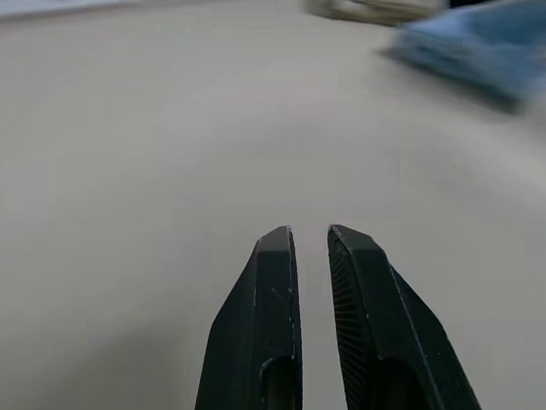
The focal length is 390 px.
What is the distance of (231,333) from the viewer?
0.063 metres

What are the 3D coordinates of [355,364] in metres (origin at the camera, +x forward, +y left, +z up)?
(0.066, -0.014, -0.027)

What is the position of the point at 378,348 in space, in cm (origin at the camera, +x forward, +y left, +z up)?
(5.9, -1.6, -2.2)

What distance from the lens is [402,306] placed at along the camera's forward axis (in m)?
0.066

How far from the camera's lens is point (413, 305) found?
0.067 meters

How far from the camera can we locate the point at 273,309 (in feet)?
0.212

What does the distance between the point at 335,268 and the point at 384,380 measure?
2.9 cm

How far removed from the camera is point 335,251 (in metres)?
0.086

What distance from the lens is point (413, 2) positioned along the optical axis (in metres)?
0.484

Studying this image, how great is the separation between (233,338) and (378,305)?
0.082 ft

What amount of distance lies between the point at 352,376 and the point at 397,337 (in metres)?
0.013

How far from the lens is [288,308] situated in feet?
0.212

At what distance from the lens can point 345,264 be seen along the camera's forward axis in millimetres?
77
